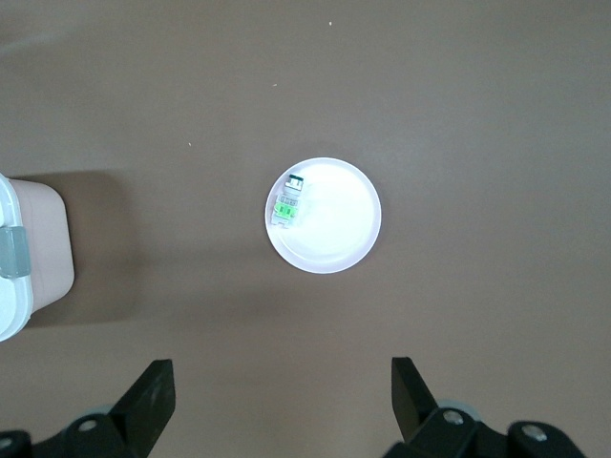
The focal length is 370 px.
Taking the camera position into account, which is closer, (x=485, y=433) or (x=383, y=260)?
(x=485, y=433)

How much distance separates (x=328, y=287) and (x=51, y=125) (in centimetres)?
52.9

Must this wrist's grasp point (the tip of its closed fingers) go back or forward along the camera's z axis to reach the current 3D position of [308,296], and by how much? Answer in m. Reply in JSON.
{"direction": "forward", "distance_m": 0.453}

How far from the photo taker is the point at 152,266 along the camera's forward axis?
0.619 metres

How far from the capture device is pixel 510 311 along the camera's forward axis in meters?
0.610

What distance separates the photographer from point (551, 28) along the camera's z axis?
1.867 feet

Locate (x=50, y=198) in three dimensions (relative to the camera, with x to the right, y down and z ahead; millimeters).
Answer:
(-397, -49, 565)

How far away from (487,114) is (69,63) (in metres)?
0.677

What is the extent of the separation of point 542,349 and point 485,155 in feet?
1.117

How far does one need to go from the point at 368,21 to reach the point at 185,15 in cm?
29.0

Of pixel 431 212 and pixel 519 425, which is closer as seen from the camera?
pixel 519 425

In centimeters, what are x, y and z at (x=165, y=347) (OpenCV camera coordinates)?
(-24.4, 20.1, 63.1)

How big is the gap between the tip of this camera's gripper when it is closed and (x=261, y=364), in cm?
49.9

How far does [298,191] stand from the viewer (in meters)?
0.576

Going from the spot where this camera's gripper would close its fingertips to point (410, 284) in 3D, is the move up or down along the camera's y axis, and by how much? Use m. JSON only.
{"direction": "down", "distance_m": 0.030}

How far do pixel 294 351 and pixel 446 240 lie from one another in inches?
12.32

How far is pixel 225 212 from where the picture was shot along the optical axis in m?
0.608

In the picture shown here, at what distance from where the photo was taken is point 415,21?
57.3 cm

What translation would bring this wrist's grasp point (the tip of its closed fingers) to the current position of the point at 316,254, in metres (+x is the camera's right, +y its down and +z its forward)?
(0.025, -0.021, 0.445)

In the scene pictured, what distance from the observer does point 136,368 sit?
0.635 meters

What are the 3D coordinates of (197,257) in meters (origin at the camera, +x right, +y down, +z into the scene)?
(-0.184, 0.044, 0.616)

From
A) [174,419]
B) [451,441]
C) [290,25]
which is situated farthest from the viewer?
[174,419]

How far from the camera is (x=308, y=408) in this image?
634mm

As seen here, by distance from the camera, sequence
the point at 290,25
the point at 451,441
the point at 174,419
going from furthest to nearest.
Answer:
1. the point at 174,419
2. the point at 290,25
3. the point at 451,441

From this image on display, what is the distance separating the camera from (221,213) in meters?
0.608

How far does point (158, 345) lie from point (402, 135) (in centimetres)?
53.8
